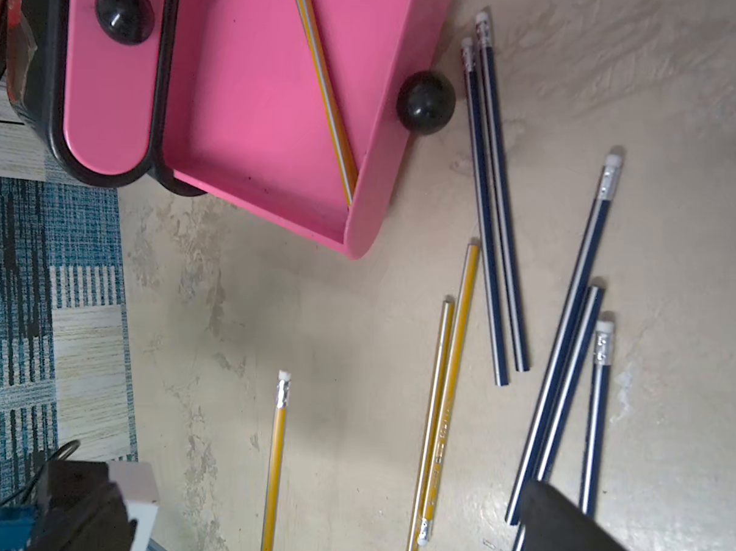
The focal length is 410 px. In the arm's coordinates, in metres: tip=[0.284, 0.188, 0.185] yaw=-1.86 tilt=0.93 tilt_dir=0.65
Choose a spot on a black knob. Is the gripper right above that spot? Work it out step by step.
Black knob: pixel (125, 14)
Spot straight below the gripper: (573, 392)
Offset right in the picture ≈ -0.176 m
Offset up in the picture ≈ 0.194 m
Picture right, in the arm's axes = (cos(yaw), sin(yaw)) = (cos(-1.86), sin(-1.86)) = (-0.285, -0.958)
Picture up, in the arm's axes = (-sin(yaw), cos(yaw)) = (0.958, -0.285)
Move = offset right · picture right + offset up · picture up = -0.176 · (-0.285, -0.958) + 0.194 · (0.958, -0.285) = (0.236, 0.113) m
Target = tip + move = (0.284, 0.188) + (0.236, 0.113) = (0.520, 0.301) m
Distance to move = √(0.236² + 0.113²) = 0.262 m
Lined up (within 0.02 m)? 0.262 ≥ 0.02, so no
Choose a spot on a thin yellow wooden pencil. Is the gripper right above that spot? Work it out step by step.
Thin yellow wooden pencil: pixel (447, 306)
Spot straight below the gripper: (573, 392)
Offset right in the picture ≈ -0.070 m
Offset up in the picture ≈ 0.039 m
Picture right, in the arm's axes = (cos(yaw), sin(yaw)) = (cos(-1.86), sin(-1.86)) = (-0.285, -0.958)
Picture up, in the arm's axes = (-sin(yaw), cos(yaw)) = (0.958, -0.285)
Move = offset right · picture right + offset up · picture up = -0.070 · (-0.285, -0.958) + 0.039 · (0.958, -0.285) = (0.057, 0.056) m
Target = tip + move = (0.284, 0.188) + (0.057, 0.056) = (0.341, 0.244) m
Distance to move = √(0.057² + 0.056²) = 0.080 m
Lined up (within 0.02 m)? 0.080 ≥ 0.02, so no
